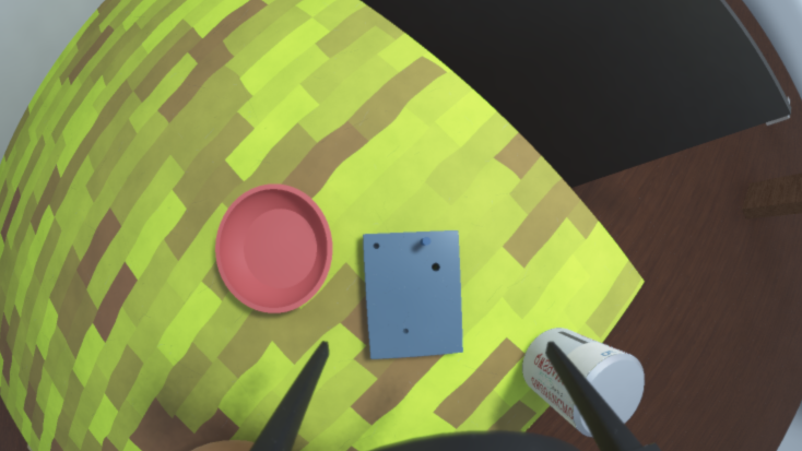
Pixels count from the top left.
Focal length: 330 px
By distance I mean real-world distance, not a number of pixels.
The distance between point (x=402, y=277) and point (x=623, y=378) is 0.20 m.
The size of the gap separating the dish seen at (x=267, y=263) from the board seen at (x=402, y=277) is 0.03 m.
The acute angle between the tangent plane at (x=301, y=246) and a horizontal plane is 0 degrees.
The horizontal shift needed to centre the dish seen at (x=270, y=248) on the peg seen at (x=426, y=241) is 0.13 m.
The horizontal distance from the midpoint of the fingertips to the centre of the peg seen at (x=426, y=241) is 0.06 m.
